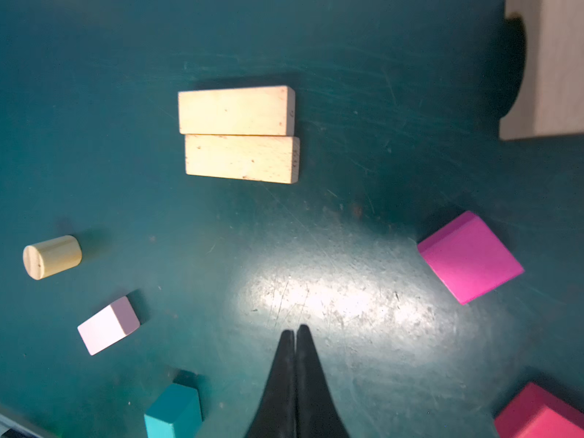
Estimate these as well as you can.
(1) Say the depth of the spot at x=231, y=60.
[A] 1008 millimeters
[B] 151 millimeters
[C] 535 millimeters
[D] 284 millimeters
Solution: B
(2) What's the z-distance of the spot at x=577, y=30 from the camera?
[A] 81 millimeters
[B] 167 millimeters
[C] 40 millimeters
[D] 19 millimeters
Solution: A
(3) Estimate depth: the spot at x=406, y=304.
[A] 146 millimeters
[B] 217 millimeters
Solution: A
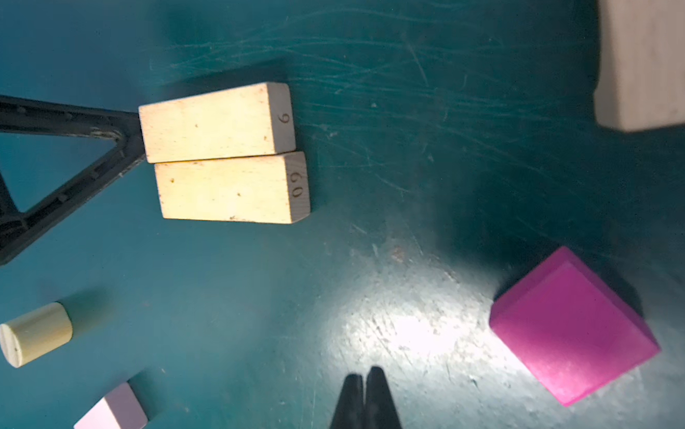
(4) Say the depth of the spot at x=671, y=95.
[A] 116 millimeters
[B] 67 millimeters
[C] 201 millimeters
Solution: B
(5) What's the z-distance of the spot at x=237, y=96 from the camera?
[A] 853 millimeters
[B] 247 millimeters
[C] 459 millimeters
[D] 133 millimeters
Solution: D
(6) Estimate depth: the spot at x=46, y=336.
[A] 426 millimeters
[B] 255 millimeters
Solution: B
